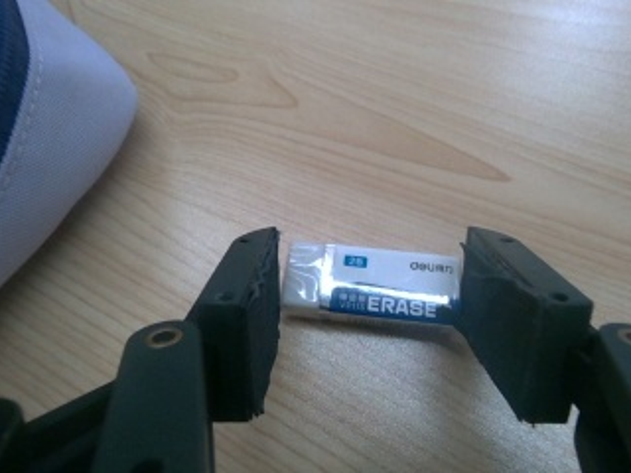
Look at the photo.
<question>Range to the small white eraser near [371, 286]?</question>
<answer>91 mm.</answer>
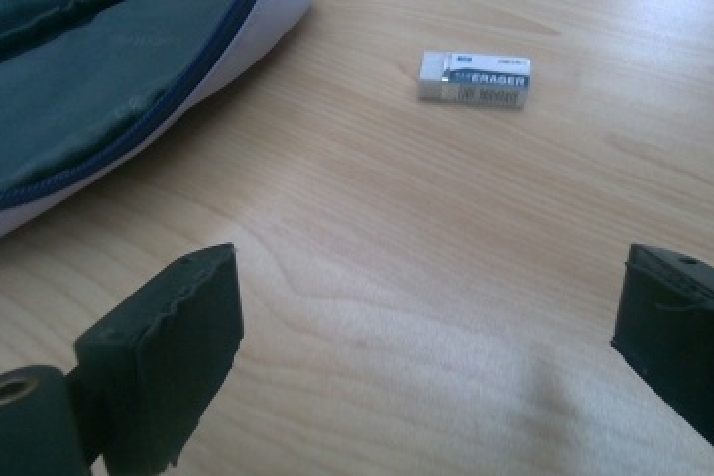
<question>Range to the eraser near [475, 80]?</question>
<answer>168 mm.</answer>
